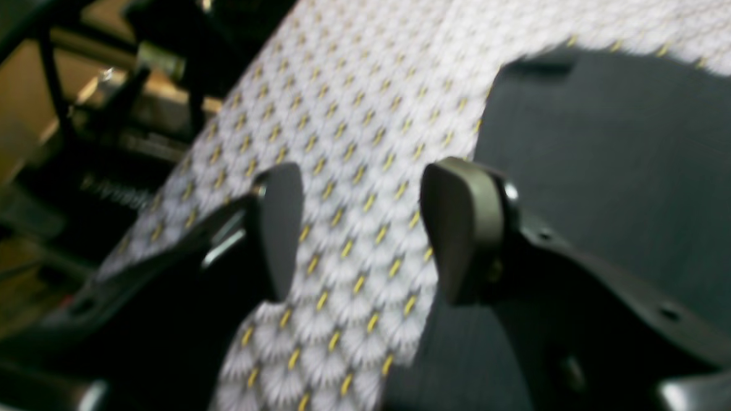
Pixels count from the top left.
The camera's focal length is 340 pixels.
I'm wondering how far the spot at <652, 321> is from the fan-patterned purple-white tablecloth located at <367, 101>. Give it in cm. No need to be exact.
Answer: ~30 cm
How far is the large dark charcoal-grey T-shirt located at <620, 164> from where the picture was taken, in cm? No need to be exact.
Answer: ~26 cm
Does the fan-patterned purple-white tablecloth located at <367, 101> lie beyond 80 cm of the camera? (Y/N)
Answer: N
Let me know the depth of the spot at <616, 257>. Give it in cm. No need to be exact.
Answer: ~23 cm
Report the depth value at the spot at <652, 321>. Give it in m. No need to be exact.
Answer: ~0.05 m
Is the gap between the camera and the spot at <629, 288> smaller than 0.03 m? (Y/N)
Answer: N
